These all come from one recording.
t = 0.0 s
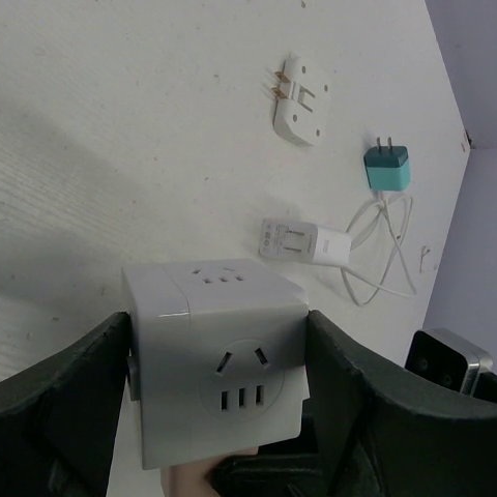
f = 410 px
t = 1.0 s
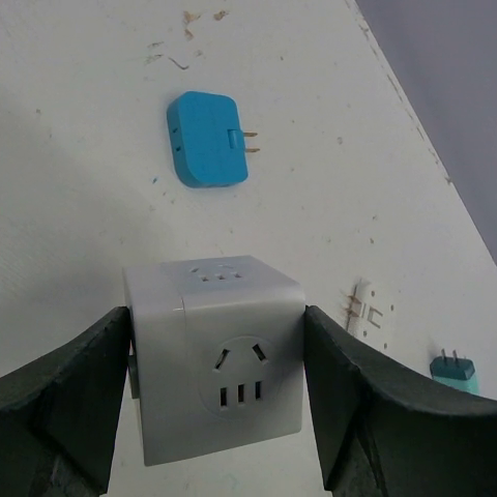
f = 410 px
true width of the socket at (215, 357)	2.2 inches.
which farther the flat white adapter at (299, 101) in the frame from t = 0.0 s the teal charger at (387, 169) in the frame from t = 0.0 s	The teal charger.
